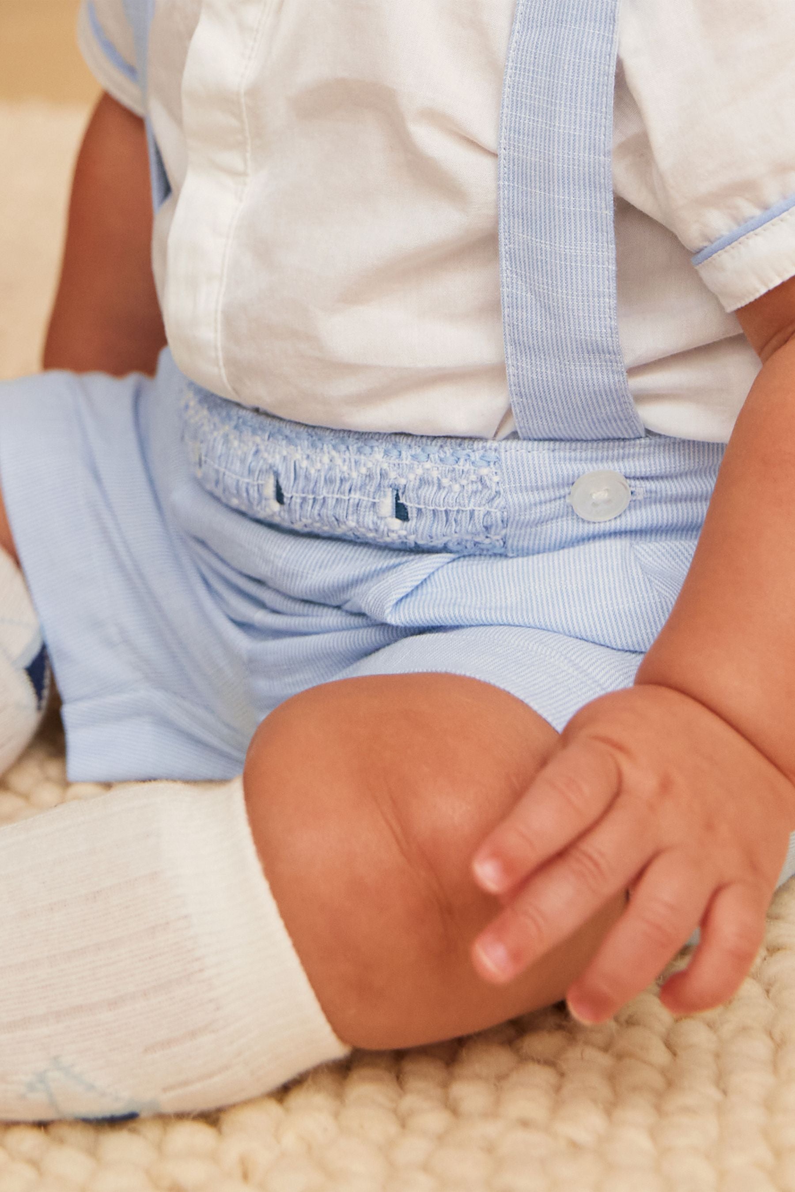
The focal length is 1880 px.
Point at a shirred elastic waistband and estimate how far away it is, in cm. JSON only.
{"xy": [440, 483], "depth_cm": 51.9}
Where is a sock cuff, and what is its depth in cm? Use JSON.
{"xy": [244, 937], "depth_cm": 42.8}
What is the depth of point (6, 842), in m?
0.454
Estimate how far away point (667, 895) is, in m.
0.399
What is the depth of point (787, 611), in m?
0.437
